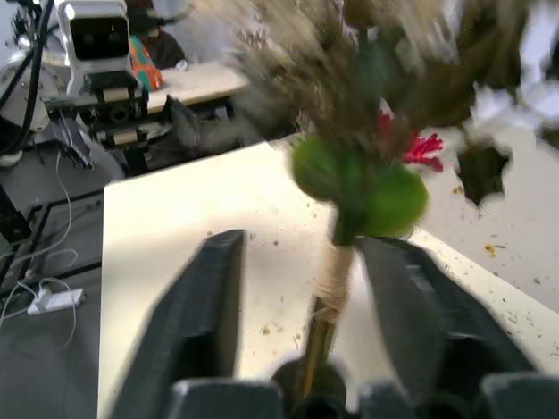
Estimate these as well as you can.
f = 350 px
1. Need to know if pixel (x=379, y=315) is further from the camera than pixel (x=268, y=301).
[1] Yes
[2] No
[2] No
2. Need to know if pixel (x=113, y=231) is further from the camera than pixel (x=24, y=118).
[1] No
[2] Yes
[2] Yes
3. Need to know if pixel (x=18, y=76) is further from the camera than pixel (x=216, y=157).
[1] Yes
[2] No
[2] No
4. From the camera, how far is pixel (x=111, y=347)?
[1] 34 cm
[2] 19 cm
[1] 34 cm
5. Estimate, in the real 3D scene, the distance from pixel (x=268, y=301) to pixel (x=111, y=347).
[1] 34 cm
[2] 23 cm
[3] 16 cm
[3] 16 cm
